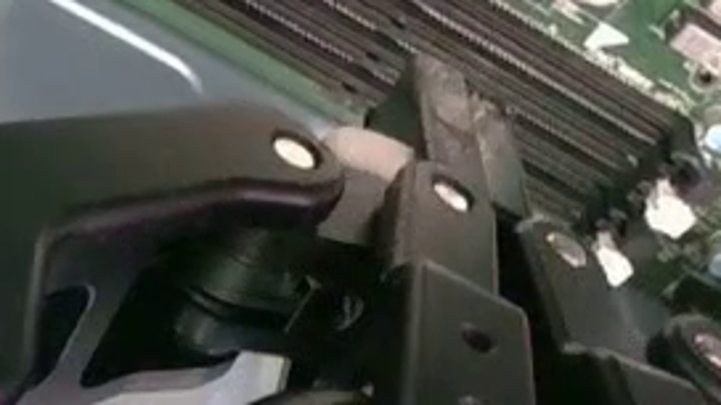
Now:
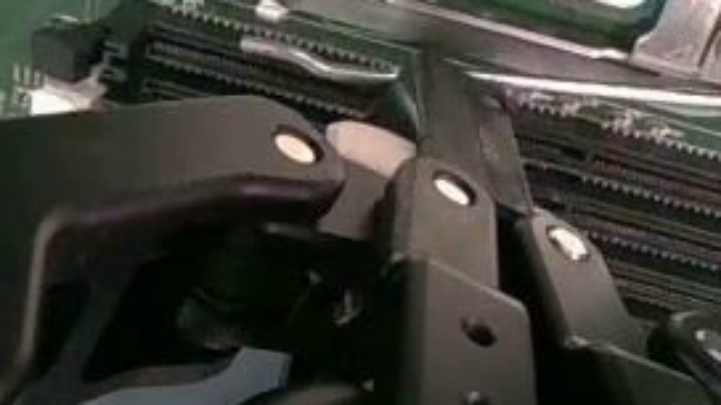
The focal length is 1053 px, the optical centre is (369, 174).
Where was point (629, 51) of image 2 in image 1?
out of view
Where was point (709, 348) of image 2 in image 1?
on the gripper
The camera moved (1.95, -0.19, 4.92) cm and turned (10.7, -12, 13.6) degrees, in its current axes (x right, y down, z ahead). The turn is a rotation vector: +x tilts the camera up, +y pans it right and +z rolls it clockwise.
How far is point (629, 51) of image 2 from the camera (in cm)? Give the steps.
Same point in image 1: out of view, so can't triangulate
Depth ≈ 15.2 cm
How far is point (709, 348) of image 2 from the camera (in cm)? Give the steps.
Same point in image 1: it moves with the camera, so can't triangulate
Depth ≈ 11.7 cm
